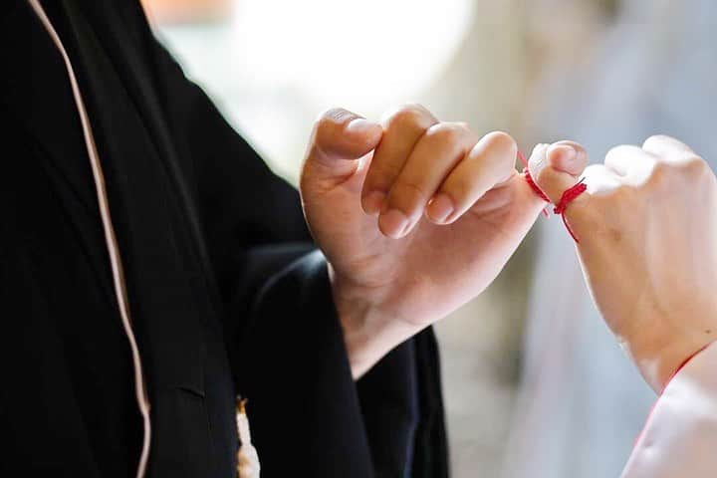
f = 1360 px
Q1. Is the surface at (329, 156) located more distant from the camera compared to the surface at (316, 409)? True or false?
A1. False.

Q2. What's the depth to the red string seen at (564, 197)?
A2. 66.3cm.

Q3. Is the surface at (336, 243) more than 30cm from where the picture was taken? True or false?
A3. True.

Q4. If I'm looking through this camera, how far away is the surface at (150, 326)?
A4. 67.0cm.

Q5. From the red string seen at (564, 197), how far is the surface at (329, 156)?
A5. 11.6cm.

